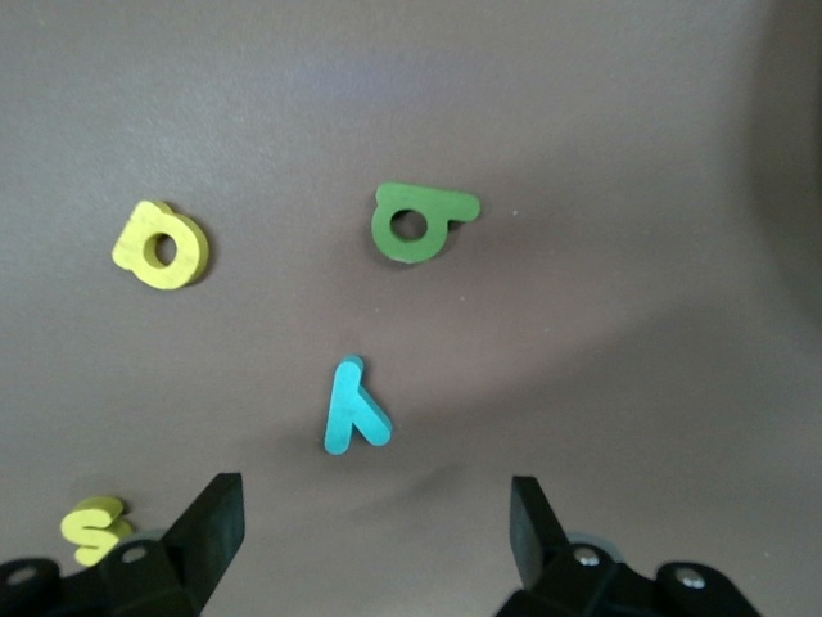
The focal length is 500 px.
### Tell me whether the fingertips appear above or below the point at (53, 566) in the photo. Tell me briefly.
In the photo, the fingertips are above the point at (53, 566).

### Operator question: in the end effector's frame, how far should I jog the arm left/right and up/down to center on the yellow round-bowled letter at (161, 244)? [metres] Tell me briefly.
You'd move 0.073 metres left and 0.081 metres up.

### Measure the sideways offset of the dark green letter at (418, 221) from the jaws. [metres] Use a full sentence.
The lateral shift required before the jaws line up with the dark green letter at (418, 221) is 0.012 metres right.

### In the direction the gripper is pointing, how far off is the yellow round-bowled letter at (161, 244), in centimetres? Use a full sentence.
Counting only the direction the gripper points, the yellow round-bowled letter at (161, 244) is ahead of the jaw tips by 1.0 centimetres.

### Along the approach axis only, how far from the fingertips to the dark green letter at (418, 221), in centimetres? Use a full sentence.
Along where the gripper points, the separation between its tips and the dark green letter at (418, 221) is 0.8 centimetres.

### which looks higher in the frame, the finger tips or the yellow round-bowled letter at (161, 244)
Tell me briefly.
The yellow round-bowled letter at (161, 244) is higher in the frame.

